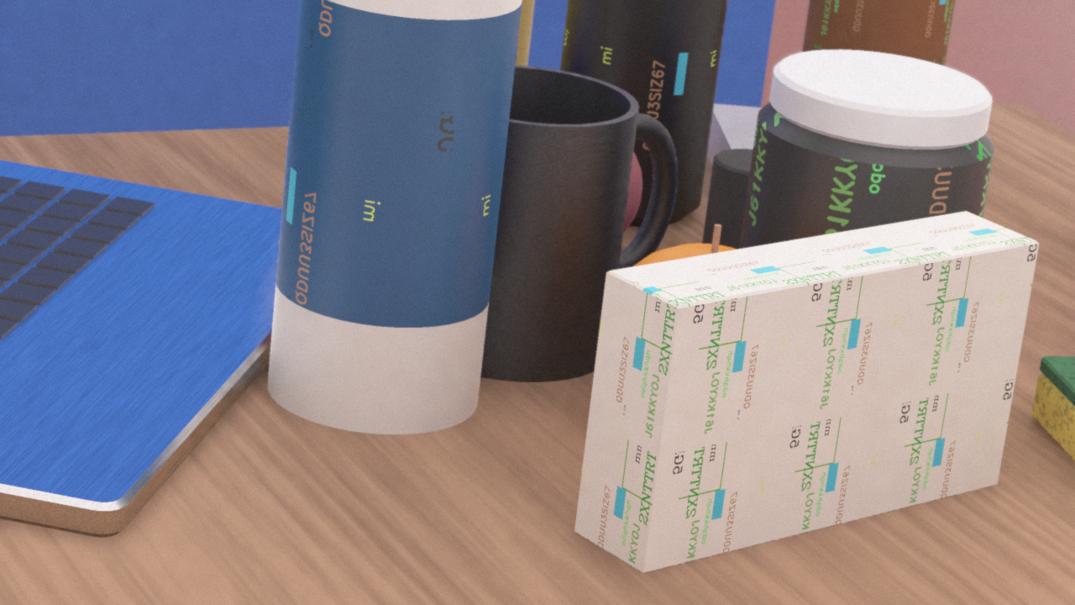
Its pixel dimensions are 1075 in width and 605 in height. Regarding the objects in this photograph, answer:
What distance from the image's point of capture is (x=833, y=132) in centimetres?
110.2

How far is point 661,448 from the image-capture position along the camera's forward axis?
3.165ft

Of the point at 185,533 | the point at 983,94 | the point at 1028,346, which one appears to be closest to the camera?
the point at 185,533

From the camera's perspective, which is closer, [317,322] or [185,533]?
[185,533]

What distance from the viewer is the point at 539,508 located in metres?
1.020

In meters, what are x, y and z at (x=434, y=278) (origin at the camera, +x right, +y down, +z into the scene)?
(-0.035, -0.008, 1.050)

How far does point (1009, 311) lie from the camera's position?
1.053m

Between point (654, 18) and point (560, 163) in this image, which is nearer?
point (560, 163)

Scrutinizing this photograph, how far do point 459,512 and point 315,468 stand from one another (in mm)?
56

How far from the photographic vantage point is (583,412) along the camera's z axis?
1.105 metres

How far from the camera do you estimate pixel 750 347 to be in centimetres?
97.5

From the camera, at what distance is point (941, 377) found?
1.042 m

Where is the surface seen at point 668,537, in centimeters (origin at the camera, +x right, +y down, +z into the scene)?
(4.2, 7.5, 98.1)

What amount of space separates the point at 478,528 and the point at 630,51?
1.115 feet

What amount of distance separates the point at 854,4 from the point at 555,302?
1.054 feet

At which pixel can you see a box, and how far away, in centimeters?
(800, 386), 99.7 centimeters

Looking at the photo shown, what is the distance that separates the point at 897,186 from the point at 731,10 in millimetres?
708

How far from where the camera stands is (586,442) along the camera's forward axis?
3.256 ft
